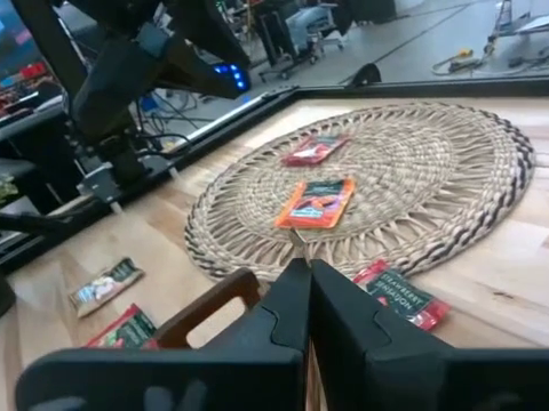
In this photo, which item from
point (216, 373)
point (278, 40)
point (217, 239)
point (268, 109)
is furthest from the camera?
point (278, 40)

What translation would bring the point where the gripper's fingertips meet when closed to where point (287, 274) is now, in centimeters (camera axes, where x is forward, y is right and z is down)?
(-1.5, -0.6, -0.1)

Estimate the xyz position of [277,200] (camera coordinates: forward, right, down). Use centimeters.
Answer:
(41.7, 0.3, -0.6)

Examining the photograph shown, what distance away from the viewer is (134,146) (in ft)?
1.994

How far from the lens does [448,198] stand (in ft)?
1.049

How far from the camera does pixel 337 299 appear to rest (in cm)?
7.8

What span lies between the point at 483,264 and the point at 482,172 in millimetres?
114

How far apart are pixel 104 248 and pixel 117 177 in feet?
0.510

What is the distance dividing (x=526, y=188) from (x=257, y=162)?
1.073ft

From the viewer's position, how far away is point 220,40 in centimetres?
30.5

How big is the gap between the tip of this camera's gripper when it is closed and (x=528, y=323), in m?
0.173

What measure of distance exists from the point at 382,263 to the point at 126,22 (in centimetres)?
24.6

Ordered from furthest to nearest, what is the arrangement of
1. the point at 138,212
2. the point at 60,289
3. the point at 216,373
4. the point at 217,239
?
1. the point at 138,212
2. the point at 60,289
3. the point at 217,239
4. the point at 216,373

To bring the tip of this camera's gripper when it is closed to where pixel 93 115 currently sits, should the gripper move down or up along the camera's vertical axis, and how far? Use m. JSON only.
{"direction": "up", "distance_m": 0.076}

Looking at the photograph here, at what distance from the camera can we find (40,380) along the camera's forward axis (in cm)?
3.6

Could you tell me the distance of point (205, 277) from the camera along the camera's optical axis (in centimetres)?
34.9

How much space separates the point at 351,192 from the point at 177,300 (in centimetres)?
19.6

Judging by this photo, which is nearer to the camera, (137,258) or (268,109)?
(137,258)

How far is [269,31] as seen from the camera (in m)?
4.805

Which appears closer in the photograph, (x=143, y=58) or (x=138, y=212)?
(x=143, y=58)

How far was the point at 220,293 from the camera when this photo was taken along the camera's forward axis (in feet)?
0.727

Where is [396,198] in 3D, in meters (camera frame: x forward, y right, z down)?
(0.345, 0.113, -0.007)

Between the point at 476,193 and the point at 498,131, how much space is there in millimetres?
113

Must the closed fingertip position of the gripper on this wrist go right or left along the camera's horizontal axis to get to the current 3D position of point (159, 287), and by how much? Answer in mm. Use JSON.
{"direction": "left", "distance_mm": 122}

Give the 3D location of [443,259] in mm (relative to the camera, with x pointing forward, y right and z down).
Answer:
(265, 120, 39)

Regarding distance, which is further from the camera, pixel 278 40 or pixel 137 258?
pixel 278 40

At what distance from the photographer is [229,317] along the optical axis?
29.1cm
